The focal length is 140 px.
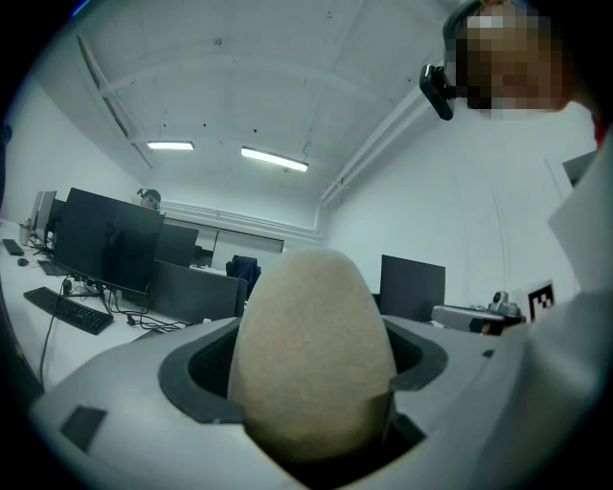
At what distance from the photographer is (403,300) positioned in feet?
2.17

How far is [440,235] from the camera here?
3.284 ft

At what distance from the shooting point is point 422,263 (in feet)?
2.39

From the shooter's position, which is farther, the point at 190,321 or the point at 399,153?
the point at 399,153

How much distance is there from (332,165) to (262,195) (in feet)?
5.89

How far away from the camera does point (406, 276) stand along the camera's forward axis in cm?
68.9

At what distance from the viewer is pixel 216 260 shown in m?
3.14

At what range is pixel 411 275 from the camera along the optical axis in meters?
0.70

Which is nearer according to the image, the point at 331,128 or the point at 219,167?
the point at 331,128

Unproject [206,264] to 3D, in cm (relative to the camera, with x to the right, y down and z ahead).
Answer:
(-233.5, 44.6, 292.3)

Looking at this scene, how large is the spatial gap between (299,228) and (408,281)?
8.577 ft

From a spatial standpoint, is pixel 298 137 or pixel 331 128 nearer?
pixel 331 128

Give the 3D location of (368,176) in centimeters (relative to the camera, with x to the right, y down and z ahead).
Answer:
(103.0, -117.5, 222.1)

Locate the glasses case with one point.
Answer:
(311,355)

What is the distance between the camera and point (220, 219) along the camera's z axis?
3.08 m

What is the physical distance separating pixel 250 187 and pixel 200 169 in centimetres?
150.4

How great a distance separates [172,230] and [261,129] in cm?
244.5

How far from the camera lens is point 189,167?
2.89 metres
